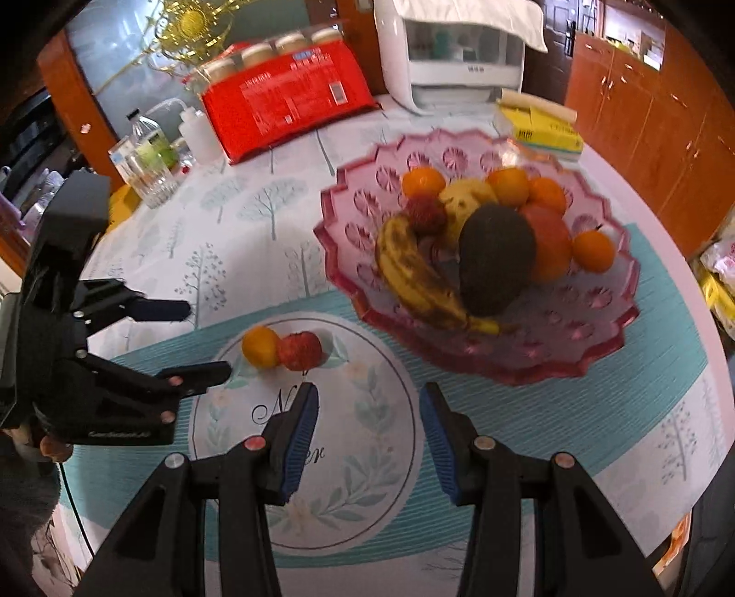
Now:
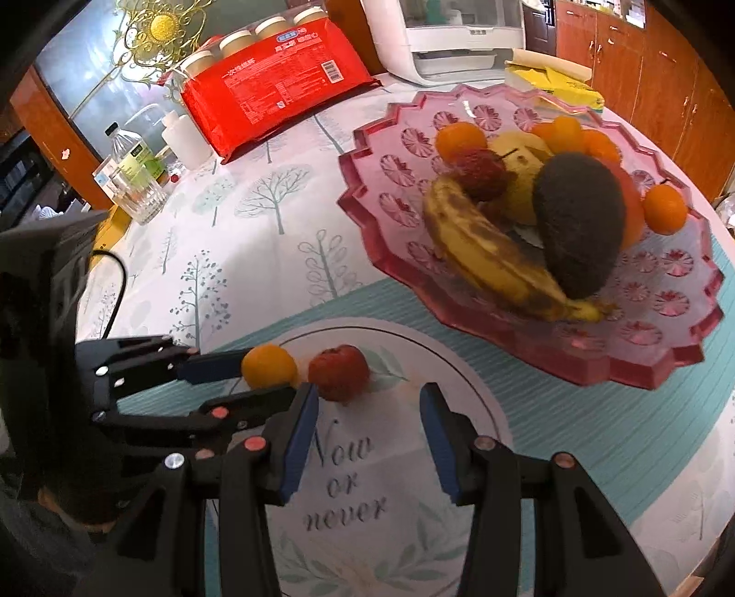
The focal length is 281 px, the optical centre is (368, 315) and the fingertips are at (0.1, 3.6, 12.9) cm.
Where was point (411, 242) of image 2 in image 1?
[361, 264]
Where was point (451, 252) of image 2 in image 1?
[385, 274]
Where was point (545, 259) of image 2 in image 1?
[460, 285]
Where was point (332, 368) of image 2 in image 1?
[294, 348]
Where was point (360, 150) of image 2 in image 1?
[338, 186]
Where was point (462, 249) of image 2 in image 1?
[391, 273]
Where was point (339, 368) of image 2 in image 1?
[299, 348]
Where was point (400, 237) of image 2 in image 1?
[353, 260]
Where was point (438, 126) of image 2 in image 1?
[410, 166]
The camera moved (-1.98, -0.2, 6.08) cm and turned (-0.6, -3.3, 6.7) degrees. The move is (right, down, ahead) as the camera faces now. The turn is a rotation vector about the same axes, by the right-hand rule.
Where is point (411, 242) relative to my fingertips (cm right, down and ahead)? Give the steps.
Same point in image 1: (361, 264)
Lens distortion: small
With the camera's turn undone = (361, 264) rotated by (0.6, 3.3, -6.7) degrees = (371, 261)
Shift in x = 371 − 411 = -40 px
Pixels from centre = 371 − 368 = 3 px
Depth = (focal length × move right − pixels from centre × move ahead) / shift = (281 × (-1.98) − 3 × 6.08) / (-40) = (-556.38 − 18.24) / (-40) = -574.62 / (-40) = 14.4 cm
Right of the camera ≈ 2.3 cm
Down from the camera ≈ -3.9 cm
Offset = (right, down, depth) − fingertips = (2.3, -3.9, 14.4) − (0.1, 3.6, 12.9) = (2.2, -7.5, 1.5) cm
Between the fingers? no
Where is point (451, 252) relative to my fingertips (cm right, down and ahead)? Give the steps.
Same point in image 1: (385, 274)
Lens distortion: small
With the camera's turn undone = (385, 274) rotated by (0.6, 3.3, -6.7) degrees = (396, 268)
Shift in x = 396 − 451 = -55 px
Pixels from centre = 396 − 368 = 28 px
Depth = (focal length × move right − pixels from centre × move ahead) / shift = (281 × (-1.98) − 28 × 6.08) / (-55) = (-556.38 − 170.24) / (-55) = -726.62 / (-55) = 13.2 cm
Right of the camera ≈ 4.1 cm
Down from the camera ≈ -3.1 cm
Offset = (right, down, depth) − fingertips = (4.1, -3.1, 13.2) − (0.1, 3.6, 12.9) = (4.0, -6.7, 0.3) cm
Between the fingers? no
